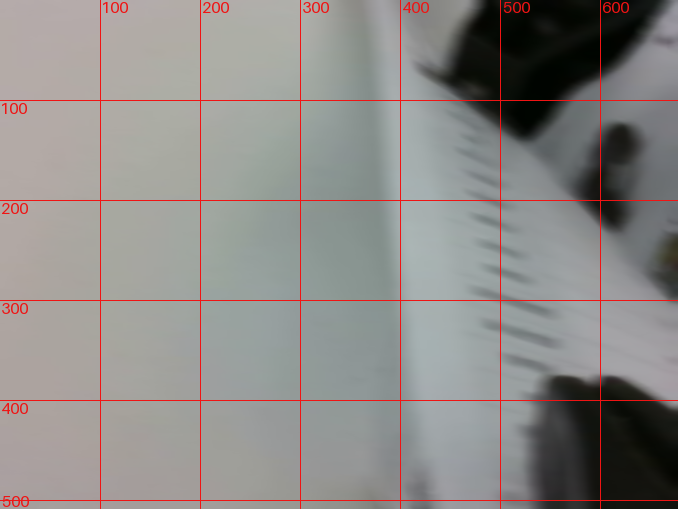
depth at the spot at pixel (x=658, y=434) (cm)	9
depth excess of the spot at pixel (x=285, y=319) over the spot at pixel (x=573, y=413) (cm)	30
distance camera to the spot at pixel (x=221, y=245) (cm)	36
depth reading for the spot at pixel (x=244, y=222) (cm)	36
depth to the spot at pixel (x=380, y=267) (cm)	41
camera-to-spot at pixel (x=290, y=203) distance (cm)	37
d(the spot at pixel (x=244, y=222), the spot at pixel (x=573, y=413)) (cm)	28
